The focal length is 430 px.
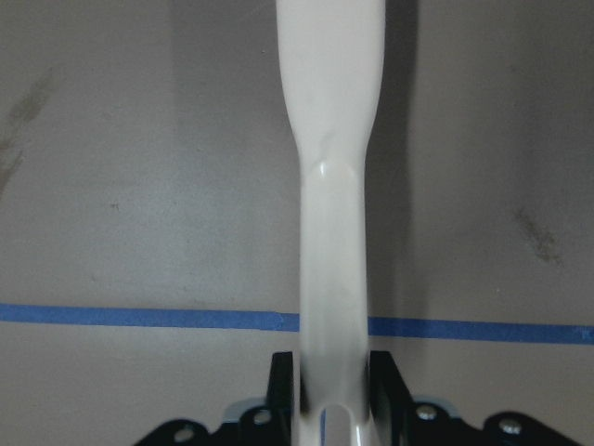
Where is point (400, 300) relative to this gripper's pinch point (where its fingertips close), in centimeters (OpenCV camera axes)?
(4.0, -1.8, 5.8)

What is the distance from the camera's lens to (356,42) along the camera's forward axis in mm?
149

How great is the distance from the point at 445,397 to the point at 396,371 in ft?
0.35

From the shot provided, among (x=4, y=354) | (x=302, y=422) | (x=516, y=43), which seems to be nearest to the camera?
(x=302, y=422)

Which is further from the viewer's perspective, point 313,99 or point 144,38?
point 144,38

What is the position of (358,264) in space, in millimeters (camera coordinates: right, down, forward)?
(20, 14, 148)

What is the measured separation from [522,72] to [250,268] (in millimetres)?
159

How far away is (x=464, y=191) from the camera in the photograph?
208mm

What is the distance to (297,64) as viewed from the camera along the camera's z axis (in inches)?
5.97

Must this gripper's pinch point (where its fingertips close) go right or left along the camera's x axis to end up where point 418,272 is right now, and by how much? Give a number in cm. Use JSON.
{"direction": "right", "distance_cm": 4.8}

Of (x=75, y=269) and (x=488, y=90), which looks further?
(x=75, y=269)

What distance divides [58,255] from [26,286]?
1.04 inches

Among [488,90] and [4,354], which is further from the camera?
[4,354]

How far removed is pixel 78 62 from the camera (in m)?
0.21

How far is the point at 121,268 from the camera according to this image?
22.5cm

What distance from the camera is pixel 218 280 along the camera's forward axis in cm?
22.3

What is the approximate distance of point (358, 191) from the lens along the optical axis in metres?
0.15

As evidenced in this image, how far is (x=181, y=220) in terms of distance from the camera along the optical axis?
219 mm

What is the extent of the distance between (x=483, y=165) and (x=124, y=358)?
0.688ft

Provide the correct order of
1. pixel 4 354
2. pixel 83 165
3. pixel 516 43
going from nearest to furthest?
pixel 516 43 → pixel 83 165 → pixel 4 354

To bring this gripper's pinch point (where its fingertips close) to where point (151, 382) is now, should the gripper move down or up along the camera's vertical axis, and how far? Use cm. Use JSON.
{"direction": "down", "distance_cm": 2.9}

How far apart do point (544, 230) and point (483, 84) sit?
76 mm

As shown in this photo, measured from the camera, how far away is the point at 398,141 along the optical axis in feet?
0.68

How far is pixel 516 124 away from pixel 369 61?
3.63 inches

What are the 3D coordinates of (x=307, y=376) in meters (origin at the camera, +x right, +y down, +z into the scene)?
(0.003, 0.052, 0.146)

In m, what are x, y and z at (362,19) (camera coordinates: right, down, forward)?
(0.022, -0.071, 0.149)

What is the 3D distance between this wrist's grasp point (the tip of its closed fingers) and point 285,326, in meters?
0.07
